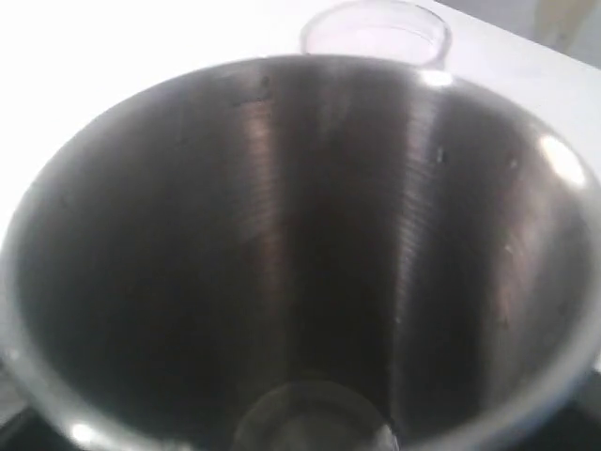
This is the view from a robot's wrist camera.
(1) In this picture, how far from the camera is point 75,116?
Solution: 50.4 centimeters
(2) which is nearer, point 548,87 or point 142,25
Solution: Point 548,87
(3) Which is closer: point 33,113, point 85,37?
Solution: Point 33,113
(4) Looking at this photo, what's the depth of point 247,47?
Solution: 56.0 centimeters
(5) More than 88 centimeters between the camera and point 28,159? Reply YES or NO.
Solution: NO
(6) Compute the norm of the vector from point 28,159 to point 85,37.
Solution: 23.8 centimeters
